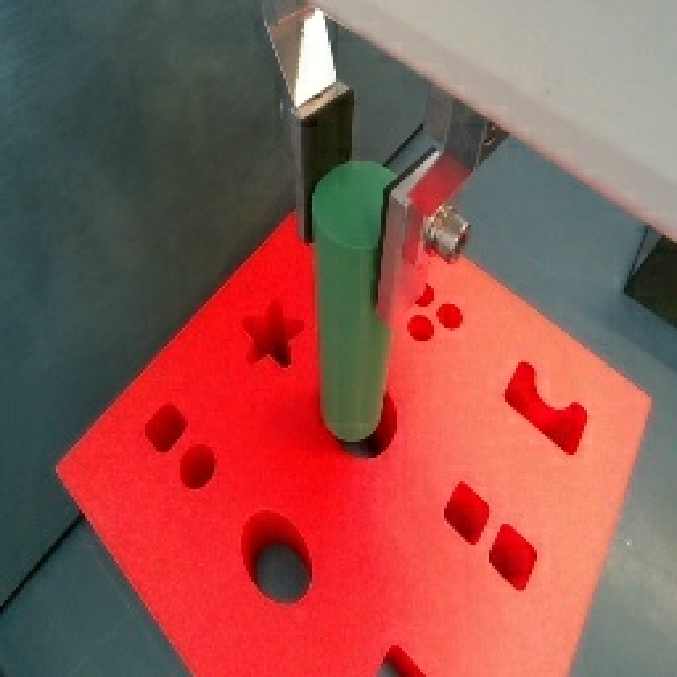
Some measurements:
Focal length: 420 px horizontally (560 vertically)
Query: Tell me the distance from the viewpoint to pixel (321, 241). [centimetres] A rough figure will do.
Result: 13 cm
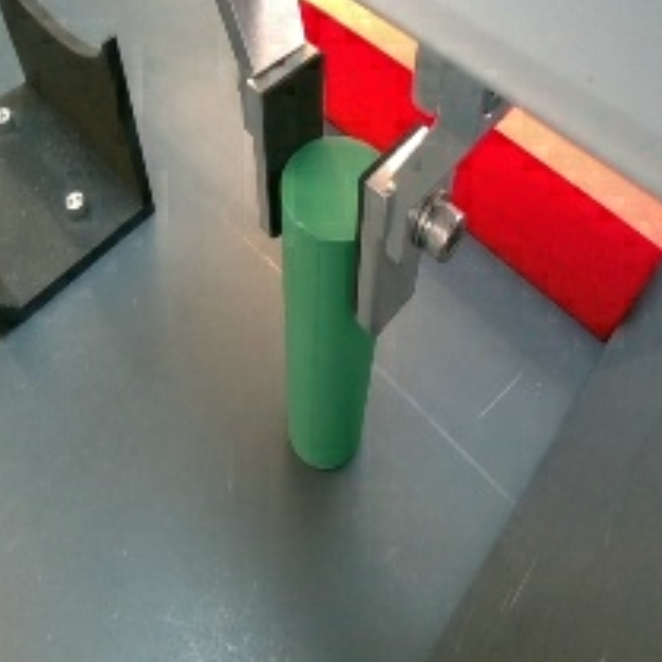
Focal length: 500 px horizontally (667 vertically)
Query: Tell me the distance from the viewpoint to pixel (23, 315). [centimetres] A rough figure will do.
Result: 23 cm
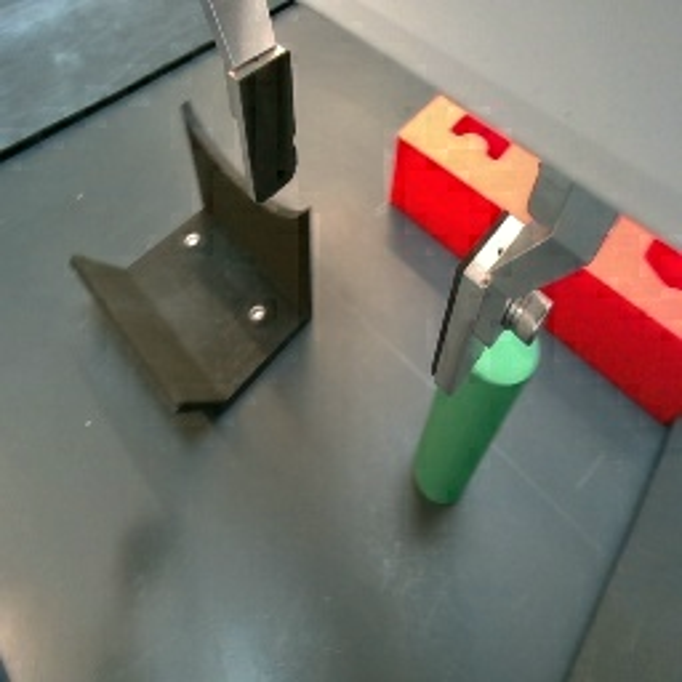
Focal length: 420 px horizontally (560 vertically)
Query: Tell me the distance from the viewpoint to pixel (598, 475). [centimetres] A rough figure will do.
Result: 25 cm
